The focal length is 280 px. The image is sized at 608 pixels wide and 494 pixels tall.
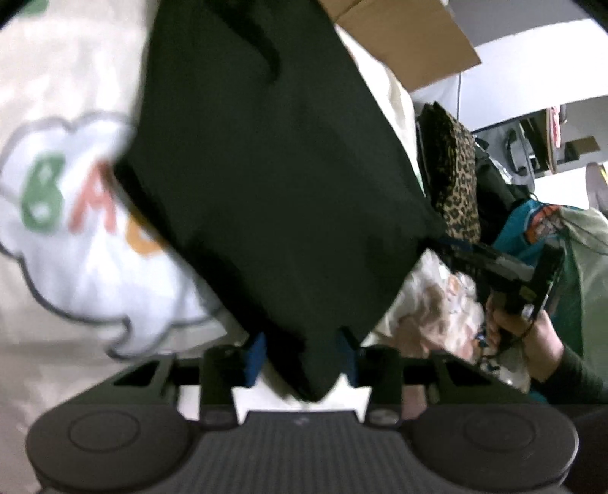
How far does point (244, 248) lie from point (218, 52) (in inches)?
7.18

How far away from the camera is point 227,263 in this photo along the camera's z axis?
0.616 ft

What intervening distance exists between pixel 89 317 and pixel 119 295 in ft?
0.077

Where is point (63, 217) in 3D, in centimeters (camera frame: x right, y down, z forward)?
(-14.3, -2.7, 12.0)

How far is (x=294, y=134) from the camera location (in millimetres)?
242

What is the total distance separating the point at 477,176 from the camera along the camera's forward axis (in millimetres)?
649

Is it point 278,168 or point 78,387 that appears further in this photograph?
point 278,168

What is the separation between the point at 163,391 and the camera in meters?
0.071

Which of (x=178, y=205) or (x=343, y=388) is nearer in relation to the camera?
(x=178, y=205)

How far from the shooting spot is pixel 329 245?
25.5cm

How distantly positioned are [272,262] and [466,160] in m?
0.508

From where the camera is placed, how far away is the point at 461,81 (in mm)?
480

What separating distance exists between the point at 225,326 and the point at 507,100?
0.795m

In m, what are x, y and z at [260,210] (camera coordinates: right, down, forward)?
(-0.033, -0.040, 0.214)

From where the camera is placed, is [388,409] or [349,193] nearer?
[388,409]

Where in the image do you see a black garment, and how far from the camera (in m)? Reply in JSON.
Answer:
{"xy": [265, 171], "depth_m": 0.221}

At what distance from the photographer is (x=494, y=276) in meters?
0.260

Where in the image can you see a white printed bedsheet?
(57, 266)

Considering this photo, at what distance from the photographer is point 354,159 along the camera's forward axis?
29.6cm
